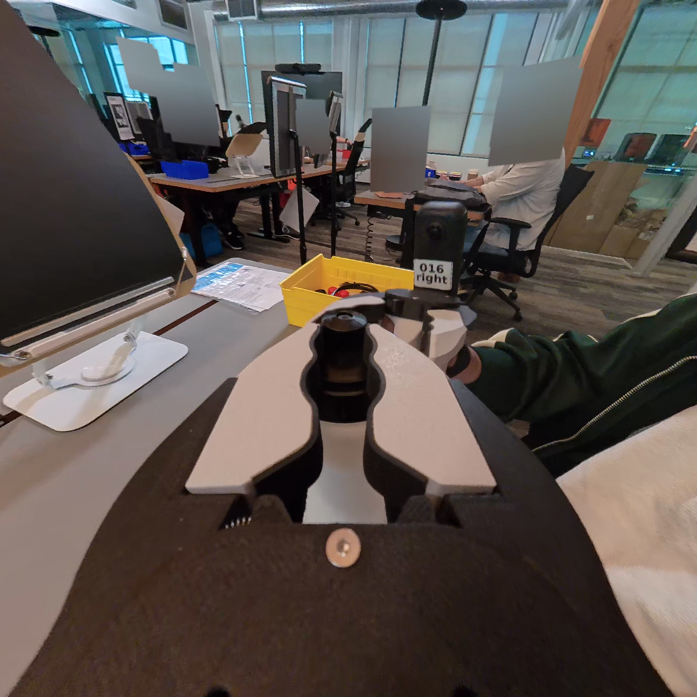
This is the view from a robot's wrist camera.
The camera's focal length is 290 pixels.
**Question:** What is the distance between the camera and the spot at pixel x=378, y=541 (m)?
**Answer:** 0.051 m

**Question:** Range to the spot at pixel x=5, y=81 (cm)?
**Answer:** 35.7 cm

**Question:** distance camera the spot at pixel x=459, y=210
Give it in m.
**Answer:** 0.251 m

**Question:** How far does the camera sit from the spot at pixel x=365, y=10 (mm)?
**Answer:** 4913 mm

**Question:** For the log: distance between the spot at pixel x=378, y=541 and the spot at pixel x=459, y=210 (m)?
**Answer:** 0.267 m

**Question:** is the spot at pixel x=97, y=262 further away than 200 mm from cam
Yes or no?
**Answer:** yes

